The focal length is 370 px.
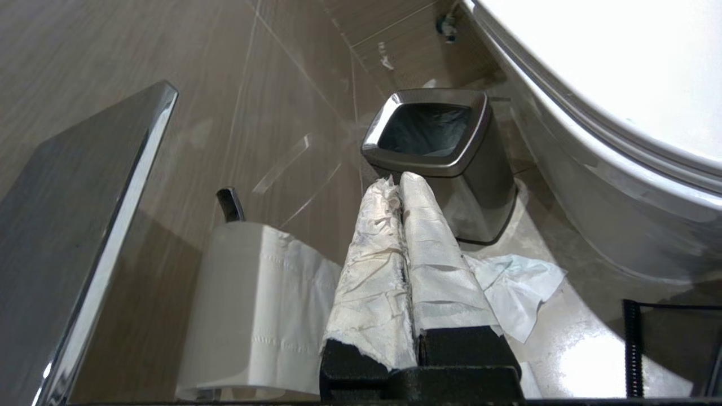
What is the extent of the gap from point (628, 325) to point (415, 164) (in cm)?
44.2

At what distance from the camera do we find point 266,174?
438 millimetres

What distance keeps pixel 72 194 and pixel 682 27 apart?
0.499m

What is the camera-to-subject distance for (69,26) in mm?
267

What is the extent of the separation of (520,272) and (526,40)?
45.9cm

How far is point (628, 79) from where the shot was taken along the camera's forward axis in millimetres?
336

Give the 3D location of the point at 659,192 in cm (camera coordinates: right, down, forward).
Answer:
(26.4, -1.6, 32.2)

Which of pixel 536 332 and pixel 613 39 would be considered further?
pixel 536 332

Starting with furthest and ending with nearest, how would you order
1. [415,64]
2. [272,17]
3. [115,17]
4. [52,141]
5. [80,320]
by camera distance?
[415,64] > [272,17] > [115,17] > [52,141] > [80,320]

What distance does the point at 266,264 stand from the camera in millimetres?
241

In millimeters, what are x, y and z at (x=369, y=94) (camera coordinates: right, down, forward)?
(18, -307, 970)

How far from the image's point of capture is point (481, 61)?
1.011 metres

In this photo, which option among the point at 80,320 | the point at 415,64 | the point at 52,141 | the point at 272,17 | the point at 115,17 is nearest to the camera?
the point at 80,320

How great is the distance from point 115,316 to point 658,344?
72.2 cm

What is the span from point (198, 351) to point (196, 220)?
14.5 centimetres

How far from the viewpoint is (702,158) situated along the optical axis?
0.922 ft

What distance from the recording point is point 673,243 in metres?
0.510

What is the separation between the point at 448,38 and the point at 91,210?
914 millimetres

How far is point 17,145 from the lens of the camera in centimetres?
21.4

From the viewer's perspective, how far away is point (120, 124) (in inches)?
7.29

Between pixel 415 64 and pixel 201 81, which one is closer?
pixel 201 81

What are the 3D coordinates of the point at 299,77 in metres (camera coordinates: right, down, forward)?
(-0.106, -0.220, 0.606)

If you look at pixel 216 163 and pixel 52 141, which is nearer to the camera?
pixel 52 141
